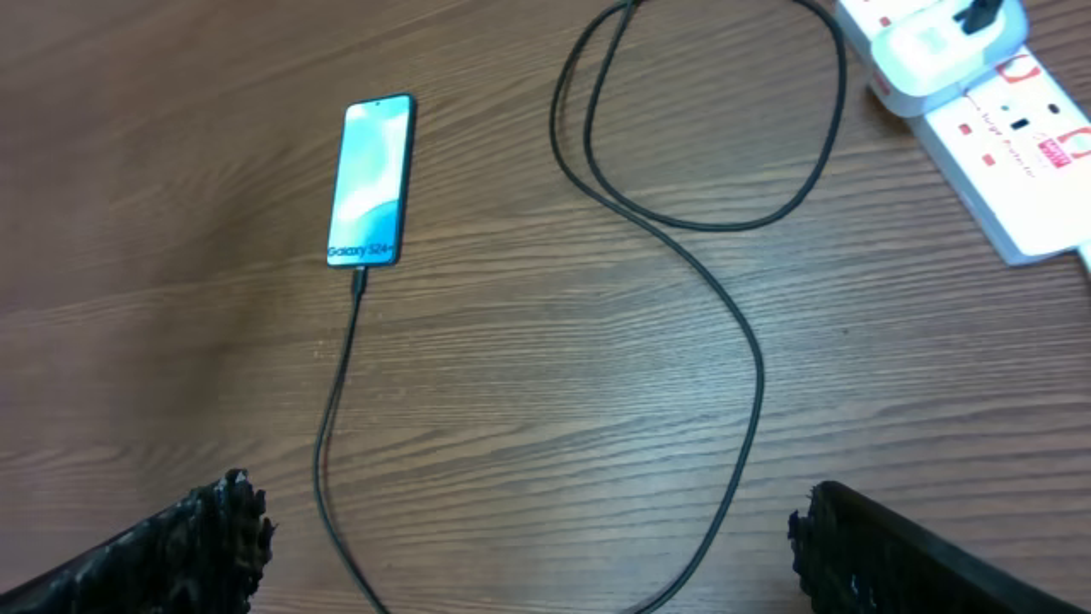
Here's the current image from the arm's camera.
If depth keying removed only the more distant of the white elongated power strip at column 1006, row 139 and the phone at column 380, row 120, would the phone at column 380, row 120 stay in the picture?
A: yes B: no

B: no

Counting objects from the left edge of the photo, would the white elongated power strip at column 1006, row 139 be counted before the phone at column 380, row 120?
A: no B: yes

A: no

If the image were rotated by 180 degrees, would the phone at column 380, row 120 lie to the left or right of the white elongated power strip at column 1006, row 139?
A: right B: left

A: right

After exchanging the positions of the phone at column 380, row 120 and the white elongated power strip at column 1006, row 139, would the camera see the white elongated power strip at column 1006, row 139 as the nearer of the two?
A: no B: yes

A: no

